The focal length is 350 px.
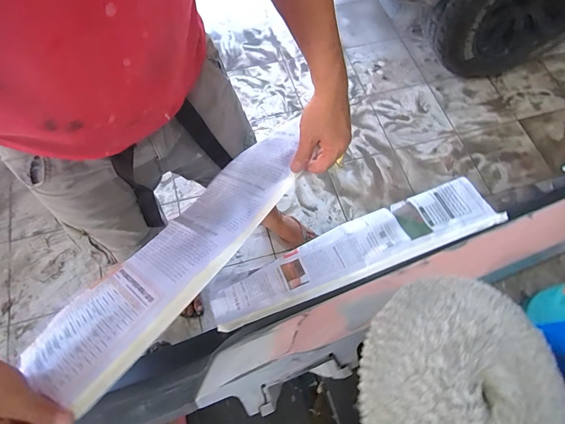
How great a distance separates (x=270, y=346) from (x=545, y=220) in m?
0.538

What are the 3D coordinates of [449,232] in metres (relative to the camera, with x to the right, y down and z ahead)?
(0.305, 0.038, 0.632)

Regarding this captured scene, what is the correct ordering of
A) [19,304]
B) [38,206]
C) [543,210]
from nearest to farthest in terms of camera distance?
[543,210]
[19,304]
[38,206]

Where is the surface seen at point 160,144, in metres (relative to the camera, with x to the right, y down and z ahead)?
(-0.196, -0.109, 0.558)

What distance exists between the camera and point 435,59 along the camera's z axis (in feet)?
5.504

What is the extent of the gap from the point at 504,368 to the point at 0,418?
52.0 centimetres

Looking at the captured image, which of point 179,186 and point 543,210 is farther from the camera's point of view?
point 179,186

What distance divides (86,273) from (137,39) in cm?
118.1

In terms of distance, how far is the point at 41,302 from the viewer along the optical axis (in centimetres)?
121.6

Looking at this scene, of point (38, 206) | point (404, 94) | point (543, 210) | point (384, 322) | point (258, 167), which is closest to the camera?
point (384, 322)

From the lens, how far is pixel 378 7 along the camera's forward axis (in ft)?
5.881

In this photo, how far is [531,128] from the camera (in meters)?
1.591

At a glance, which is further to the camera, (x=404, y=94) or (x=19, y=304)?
(x=404, y=94)

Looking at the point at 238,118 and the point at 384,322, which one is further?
the point at 238,118

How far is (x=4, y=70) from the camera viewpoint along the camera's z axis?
0.229m

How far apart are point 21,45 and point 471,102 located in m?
1.810

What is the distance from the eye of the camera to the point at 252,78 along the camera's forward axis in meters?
1.614

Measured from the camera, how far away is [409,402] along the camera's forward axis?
341 mm

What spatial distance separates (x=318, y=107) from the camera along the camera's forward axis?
462mm

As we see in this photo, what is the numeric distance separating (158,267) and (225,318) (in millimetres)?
151

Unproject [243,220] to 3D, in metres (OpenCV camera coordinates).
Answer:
(-0.057, 0.013, 0.508)

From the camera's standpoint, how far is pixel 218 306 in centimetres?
57.6

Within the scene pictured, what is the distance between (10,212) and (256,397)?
1.331m
